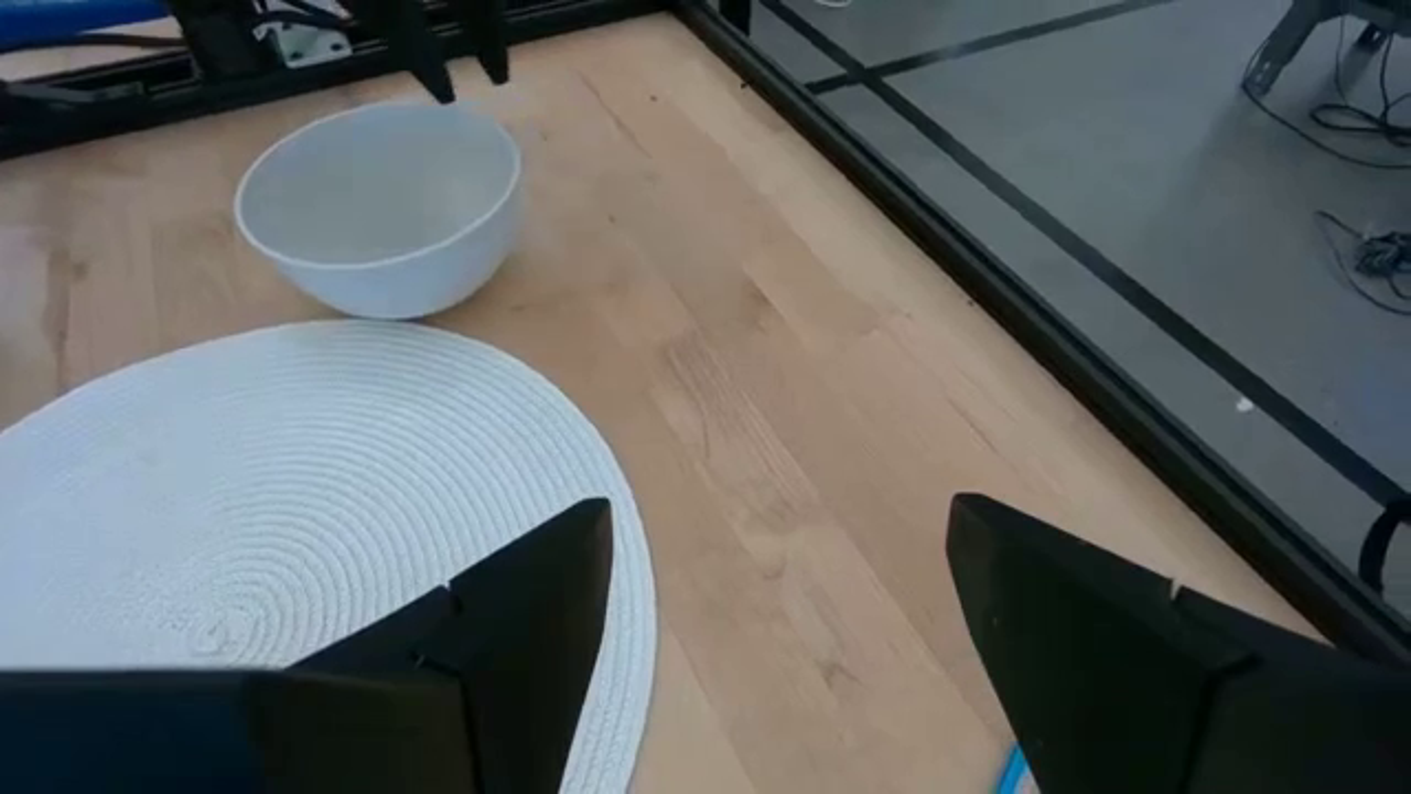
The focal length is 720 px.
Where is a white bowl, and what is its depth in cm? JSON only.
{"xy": [380, 197], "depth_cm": 44.2}
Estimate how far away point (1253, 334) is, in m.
1.536
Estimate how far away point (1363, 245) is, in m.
1.669
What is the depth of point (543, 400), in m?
0.376
